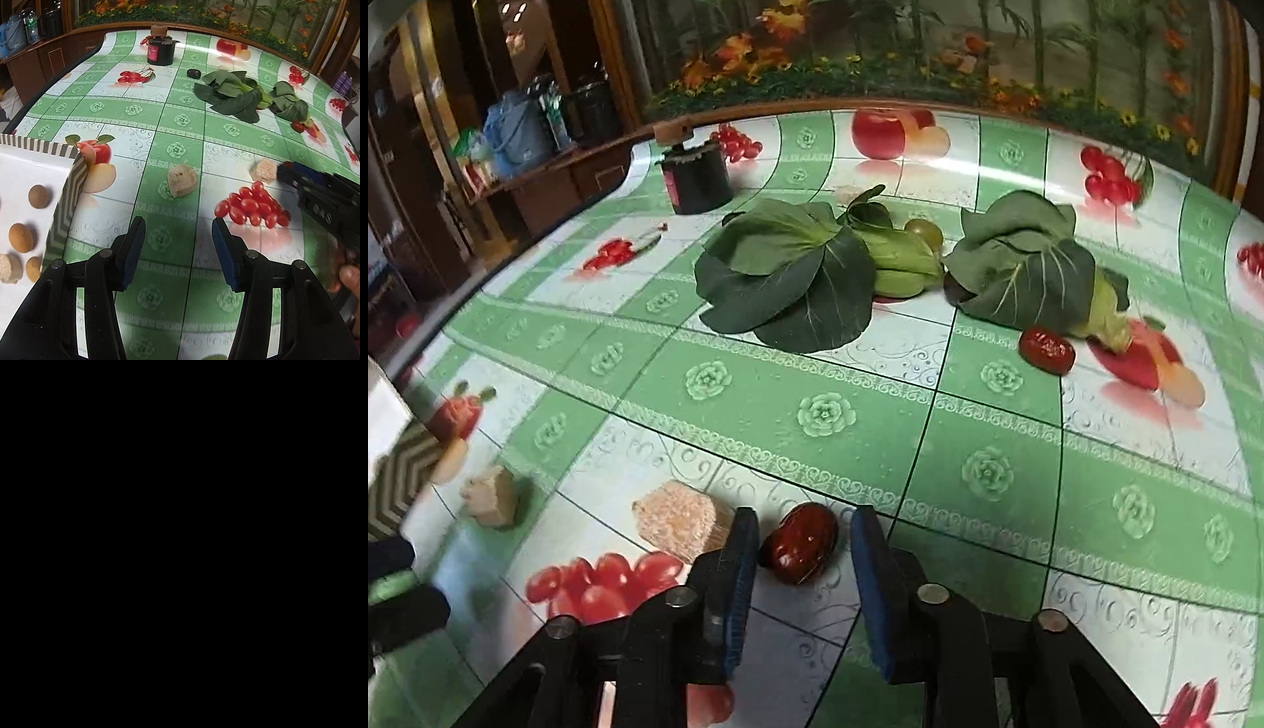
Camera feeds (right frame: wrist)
The red jujube near (800, 543) and the green-checked tablecloth near (986, 472) sit about 76mm from each other.
The camera is separated from the spot at pixel (614, 592) by 110mm.
The nearer to the camera, of the red jujube near (800, 543) and the green-checked tablecloth near (986, 472), is the red jujube.
The vector from the spot at pixel (988, 534) to the spot at pixel (614, 592) has a length of 134mm.
A straight line from the spot at pixel (932, 413) to the spot at pixel (633, 250) would be 269mm long.
The spot at pixel (932, 413) lies at roughly 157mm from the camera.
The camera sees the spot at pixel (711, 296) at a depth of 226mm.
Of the spot at pixel (501, 502) and the spot at pixel (633, 250), the one sitting further away is the spot at pixel (633, 250).
